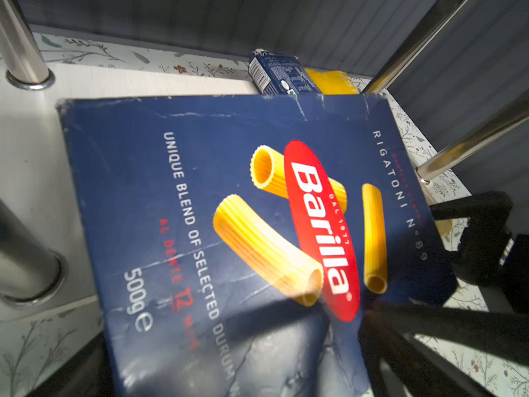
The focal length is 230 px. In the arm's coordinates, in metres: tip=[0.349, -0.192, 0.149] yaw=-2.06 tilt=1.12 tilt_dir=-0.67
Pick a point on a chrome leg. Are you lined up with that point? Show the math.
Chrome leg: at (15, 35)
Where the gripper would land, going straight down: (246, 323)
Error right in the image ≈ -0.164 m
Error up in the image ≈ 0.163 m
Image right, in the arm's axes = (cos(yaw), sin(yaw)) = (cos(-2.06), sin(-2.06)) = (-0.470, -0.883)
Image up, in the arm's axes = (-sin(yaw), cos(yaw)) = (0.883, -0.470)
Move = error right · image right + error up · image up = -0.164 · (-0.470, -0.883) + 0.163 · (0.883, -0.470) = (0.221, 0.068) m
Target = tip + move = (0.349, -0.192) + (0.221, 0.068) = (0.570, -0.124) m
Distance to move = √(0.221² + 0.068²) = 0.231 m
Lined up (within 0.02 m)? 0.231 ≥ 0.02, so no
